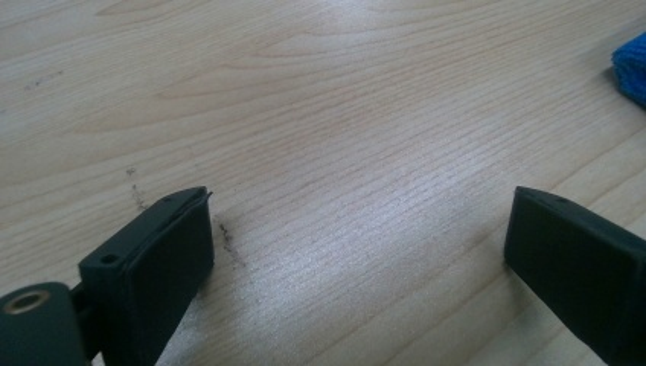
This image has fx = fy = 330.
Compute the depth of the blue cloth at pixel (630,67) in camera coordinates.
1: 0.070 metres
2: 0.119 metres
2
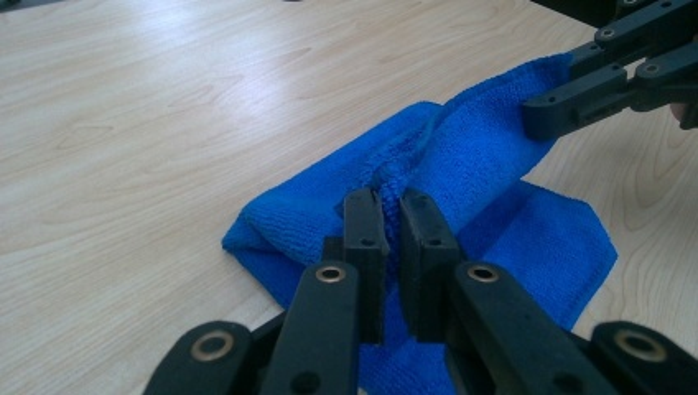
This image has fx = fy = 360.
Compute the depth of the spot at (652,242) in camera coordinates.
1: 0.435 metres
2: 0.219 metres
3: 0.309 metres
2
